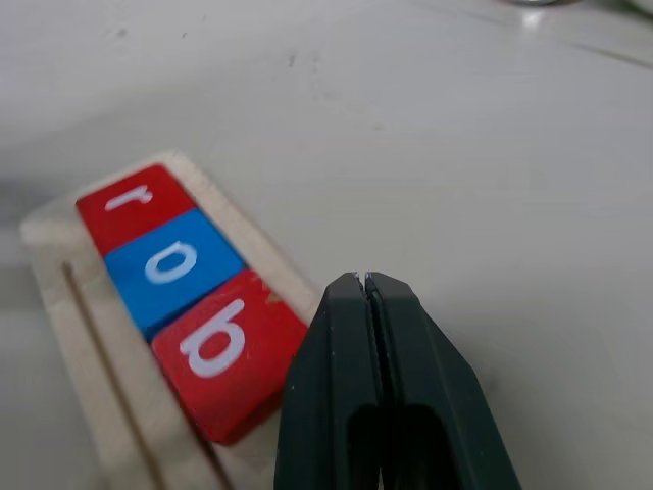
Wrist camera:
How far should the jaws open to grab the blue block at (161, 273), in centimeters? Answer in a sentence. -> To fit around the blue block at (161, 273), the fingers should spread 3 centimeters.
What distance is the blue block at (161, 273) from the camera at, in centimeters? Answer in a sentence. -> The image puts the blue block at (161, 273) at a depth of 11 centimeters.
